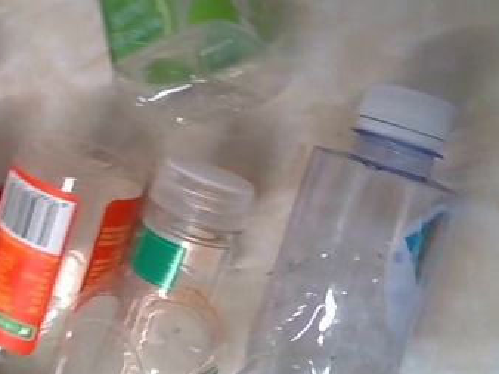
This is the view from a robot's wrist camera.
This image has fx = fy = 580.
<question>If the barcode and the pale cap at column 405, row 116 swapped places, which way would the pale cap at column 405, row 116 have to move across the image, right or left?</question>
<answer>Left</answer>
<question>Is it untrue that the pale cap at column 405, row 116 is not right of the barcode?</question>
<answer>Yes</answer>
